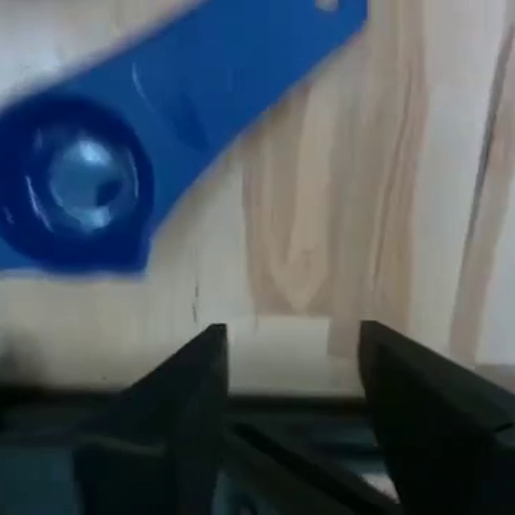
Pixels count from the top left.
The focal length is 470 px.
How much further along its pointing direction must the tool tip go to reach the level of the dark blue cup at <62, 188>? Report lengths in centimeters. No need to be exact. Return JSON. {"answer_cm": 4}
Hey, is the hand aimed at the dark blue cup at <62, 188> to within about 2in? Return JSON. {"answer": false}
